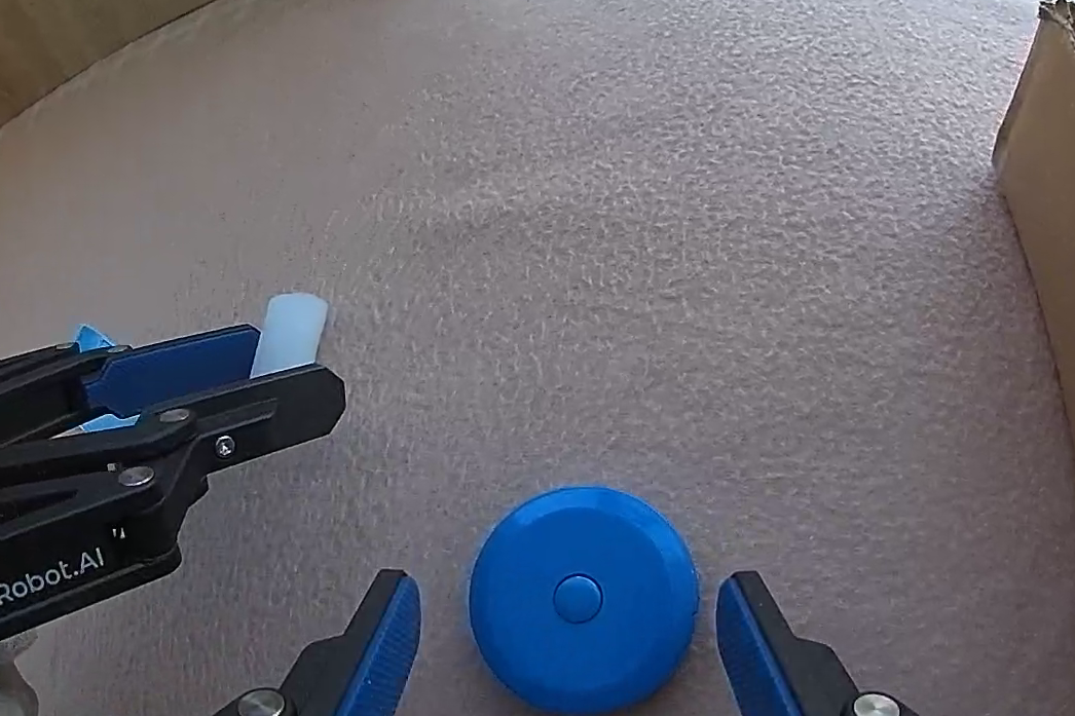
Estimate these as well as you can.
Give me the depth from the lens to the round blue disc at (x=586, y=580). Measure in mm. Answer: 127 millimeters
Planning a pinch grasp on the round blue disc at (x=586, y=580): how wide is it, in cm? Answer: 4.8 centimeters
